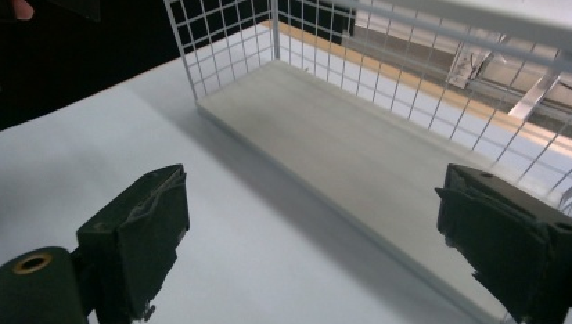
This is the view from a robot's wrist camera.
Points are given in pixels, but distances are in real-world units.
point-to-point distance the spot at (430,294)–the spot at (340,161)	145 mm.
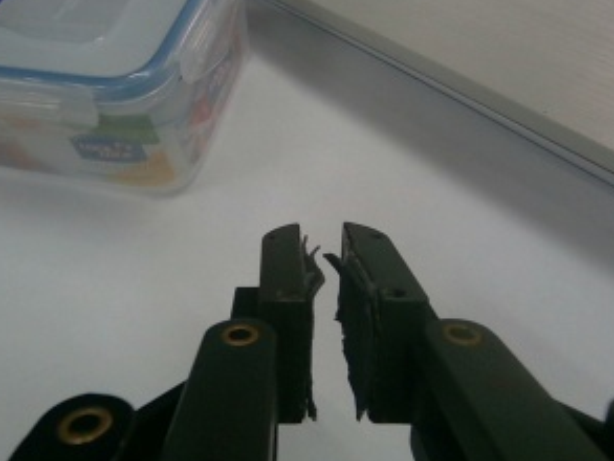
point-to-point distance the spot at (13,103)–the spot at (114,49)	43 mm.
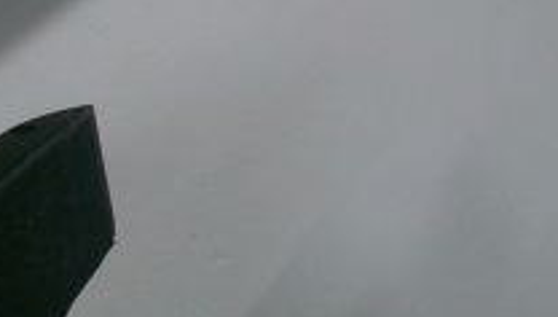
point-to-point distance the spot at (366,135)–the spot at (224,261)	53 mm.
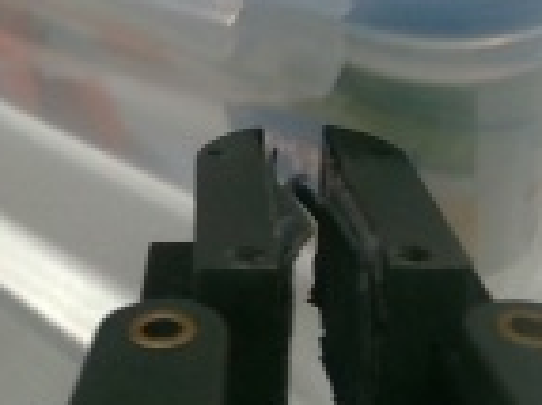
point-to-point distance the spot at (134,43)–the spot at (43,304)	60 mm.
